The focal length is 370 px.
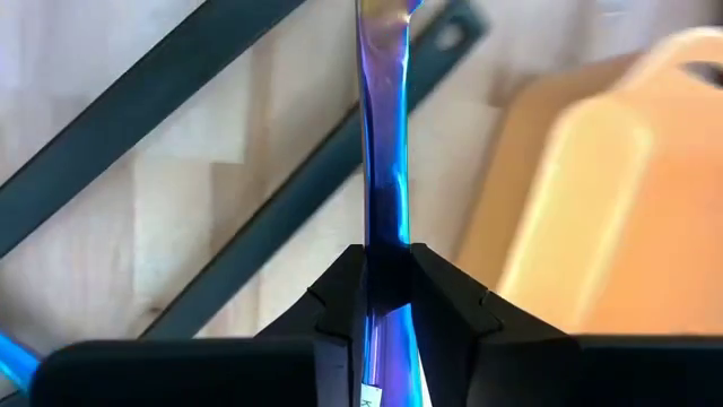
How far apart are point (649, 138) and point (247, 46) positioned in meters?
0.242

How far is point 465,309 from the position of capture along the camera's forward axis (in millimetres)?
68

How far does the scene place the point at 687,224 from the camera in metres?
0.216

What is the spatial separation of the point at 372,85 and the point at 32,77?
15.0 cm

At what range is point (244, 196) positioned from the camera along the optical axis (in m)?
0.190

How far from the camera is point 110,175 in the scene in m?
0.168

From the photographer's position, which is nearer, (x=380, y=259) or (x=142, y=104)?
(x=380, y=259)

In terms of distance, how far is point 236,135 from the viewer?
0.180 m

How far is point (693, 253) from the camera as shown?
0.213 metres

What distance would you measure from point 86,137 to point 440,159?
172 mm

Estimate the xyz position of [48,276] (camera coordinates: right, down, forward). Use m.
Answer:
(-0.146, 0.034, 0.171)

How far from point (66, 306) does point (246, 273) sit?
88mm

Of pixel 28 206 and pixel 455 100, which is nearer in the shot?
pixel 28 206

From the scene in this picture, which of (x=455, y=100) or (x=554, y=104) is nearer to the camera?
(x=554, y=104)

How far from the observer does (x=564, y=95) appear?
0.546ft

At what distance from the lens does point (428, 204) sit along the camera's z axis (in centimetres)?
22.4

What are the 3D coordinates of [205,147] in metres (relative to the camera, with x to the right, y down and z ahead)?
(-0.074, -0.027, 0.178)

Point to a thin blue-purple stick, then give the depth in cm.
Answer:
[384,124], 9.7 cm
